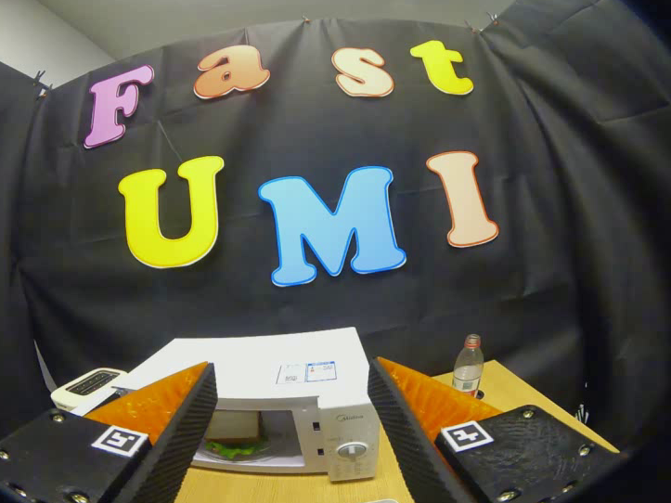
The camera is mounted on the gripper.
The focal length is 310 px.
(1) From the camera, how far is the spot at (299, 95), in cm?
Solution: 70.3
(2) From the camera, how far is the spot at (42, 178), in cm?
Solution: 56.2
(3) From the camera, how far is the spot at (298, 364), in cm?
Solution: 44.4
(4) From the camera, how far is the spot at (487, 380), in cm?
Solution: 61.8
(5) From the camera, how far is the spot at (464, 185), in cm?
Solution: 75.9
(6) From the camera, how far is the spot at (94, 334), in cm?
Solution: 62.0
